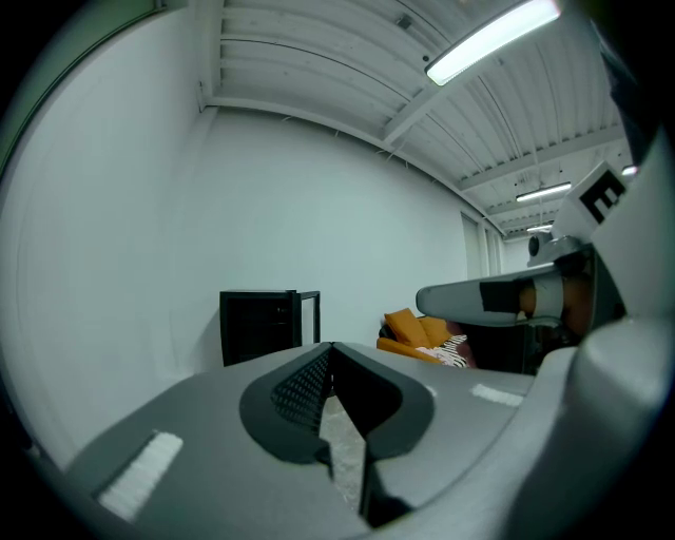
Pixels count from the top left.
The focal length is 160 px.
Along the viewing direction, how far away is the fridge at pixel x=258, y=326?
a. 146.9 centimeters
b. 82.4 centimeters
b. 82.4 centimeters
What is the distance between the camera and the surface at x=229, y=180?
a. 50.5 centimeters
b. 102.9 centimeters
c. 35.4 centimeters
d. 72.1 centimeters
b. 102.9 centimeters
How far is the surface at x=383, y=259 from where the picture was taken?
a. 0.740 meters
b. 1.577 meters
b. 1.577 meters
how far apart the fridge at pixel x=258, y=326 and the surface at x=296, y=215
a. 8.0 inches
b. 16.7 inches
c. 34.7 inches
c. 34.7 inches
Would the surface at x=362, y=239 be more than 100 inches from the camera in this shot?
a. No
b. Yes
a. No
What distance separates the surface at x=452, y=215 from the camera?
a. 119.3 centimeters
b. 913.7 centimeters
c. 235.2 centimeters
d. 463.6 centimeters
c. 235.2 centimeters
